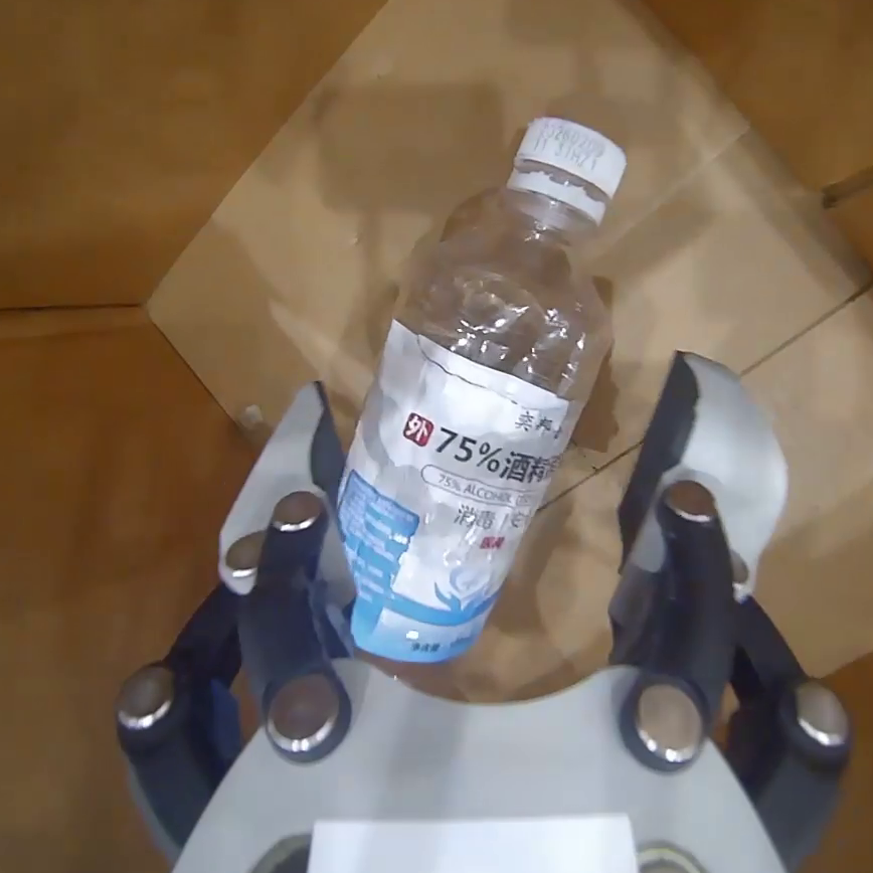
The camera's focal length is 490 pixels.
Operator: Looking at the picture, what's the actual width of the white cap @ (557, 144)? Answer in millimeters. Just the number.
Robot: 19
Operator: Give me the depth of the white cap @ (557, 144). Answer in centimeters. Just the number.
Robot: 12.0
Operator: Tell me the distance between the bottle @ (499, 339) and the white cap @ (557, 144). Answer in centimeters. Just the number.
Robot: 5.2
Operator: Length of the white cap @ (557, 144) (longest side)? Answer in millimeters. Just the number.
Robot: 28
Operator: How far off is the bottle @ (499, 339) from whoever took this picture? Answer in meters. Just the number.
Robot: 0.116
